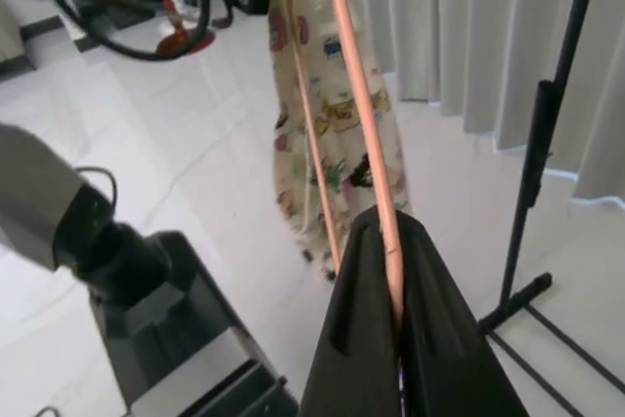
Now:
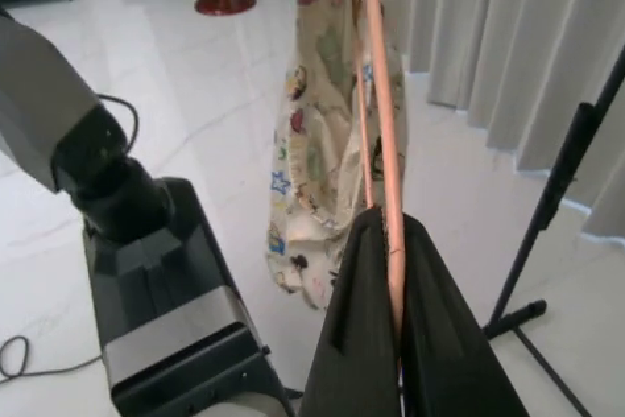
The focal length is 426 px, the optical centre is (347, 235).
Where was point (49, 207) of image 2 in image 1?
[50, 278]
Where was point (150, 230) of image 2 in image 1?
[152, 287]
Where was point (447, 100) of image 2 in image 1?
[418, 95]
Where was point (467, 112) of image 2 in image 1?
[439, 103]
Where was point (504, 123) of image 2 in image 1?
[477, 107]
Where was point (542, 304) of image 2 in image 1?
[547, 277]
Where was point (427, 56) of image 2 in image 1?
[390, 55]
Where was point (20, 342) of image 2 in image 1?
[49, 413]
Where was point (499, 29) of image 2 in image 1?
[453, 19]
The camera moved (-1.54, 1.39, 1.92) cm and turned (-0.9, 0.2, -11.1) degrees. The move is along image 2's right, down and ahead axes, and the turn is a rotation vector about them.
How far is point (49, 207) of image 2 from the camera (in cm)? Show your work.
In image 1: (50, 278)
Lens distortion: small
Corrected for the turn = (50, 278) rotated by (0.9, -0.2, 11.1) degrees = (46, 213)
Shift in y = 213 - 207 = 6 px, too small to triangulate
Depth by eye: about 156.4 cm
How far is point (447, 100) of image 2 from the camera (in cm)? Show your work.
In image 1: (418, 95)
Lens distortion: small
Corrected for the turn = (418, 95) rotated by (0.9, -0.2, 11.1) degrees = (443, 104)
Shift in x = 443 - 447 = -4 px, too small to triangulate
Depth by eye: about 194.1 cm
